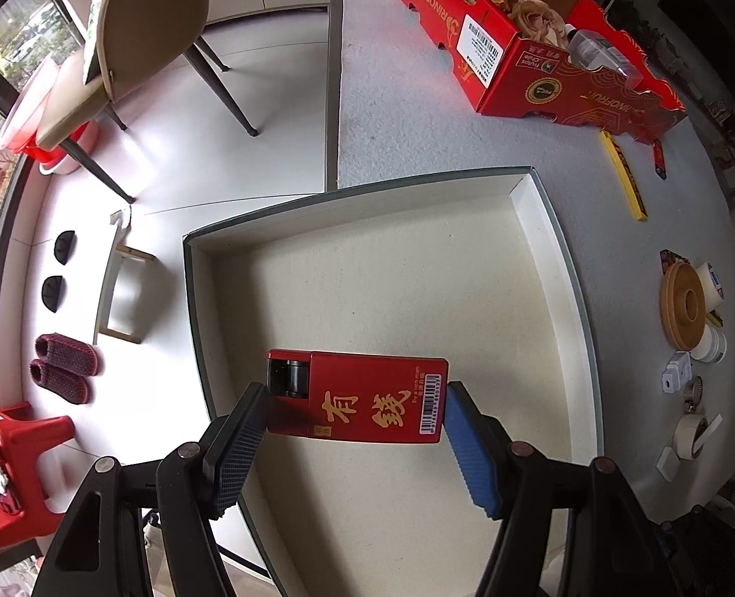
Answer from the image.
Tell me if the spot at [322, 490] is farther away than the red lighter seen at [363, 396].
Yep.
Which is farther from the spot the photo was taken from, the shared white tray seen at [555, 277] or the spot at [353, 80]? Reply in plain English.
Farther: the spot at [353, 80]
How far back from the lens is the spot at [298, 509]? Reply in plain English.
Close to 14.6 cm.
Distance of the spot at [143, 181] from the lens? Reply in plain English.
Roughly 73.6 cm from the viewpoint.
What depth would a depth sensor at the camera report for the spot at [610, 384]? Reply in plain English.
17.9 cm.
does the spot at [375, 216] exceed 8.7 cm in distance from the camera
Yep.
